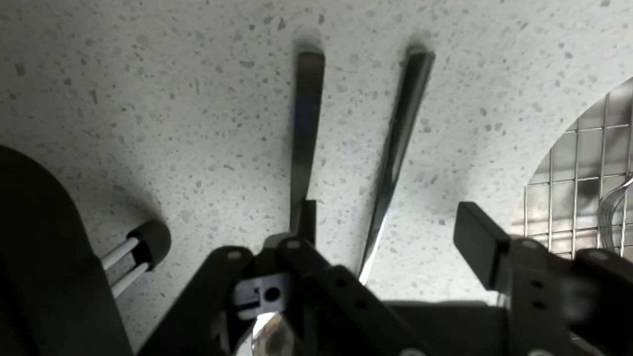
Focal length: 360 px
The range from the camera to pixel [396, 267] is 18.1 cm.
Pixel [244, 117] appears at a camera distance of 16.4 cm.
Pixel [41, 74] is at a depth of 16.1 cm.
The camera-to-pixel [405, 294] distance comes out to 18.5 cm.
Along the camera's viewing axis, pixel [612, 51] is 15.4 cm out.
